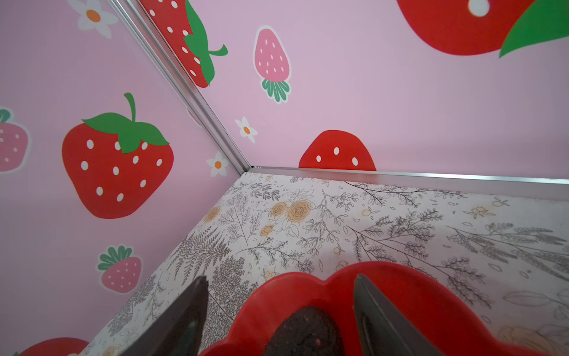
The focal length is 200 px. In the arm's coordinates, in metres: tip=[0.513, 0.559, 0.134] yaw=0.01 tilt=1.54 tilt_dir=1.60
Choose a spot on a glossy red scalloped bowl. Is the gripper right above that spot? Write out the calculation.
Glossy red scalloped bowl: at (435, 310)
Spot straight below the gripper: (327, 345)
Offset right in the picture ≈ 0.064 m
Offset up in the picture ≈ 0.001 m
Picture right, in the arm's axes = (cos(yaw), sin(yaw)) = (cos(0.01), sin(0.01)) = (1.000, 0.010)
Picture up, in the arm's axes = (-sin(yaw), cos(yaw)) = (-0.010, 1.000)
Move = offset right * picture right + offset up * picture up = 0.064 * (1.000, 0.010) + 0.001 * (-0.010, 1.000) = (0.064, 0.002) m
Goal = tip + move = (0.513, 0.559) + (0.064, 0.002) = (0.577, 0.561) m
Length of the move = sqrt(0.064^2 + 0.002^2) = 0.064 m
Lined up (within 0.02 m)? 0.064 >= 0.02, so no
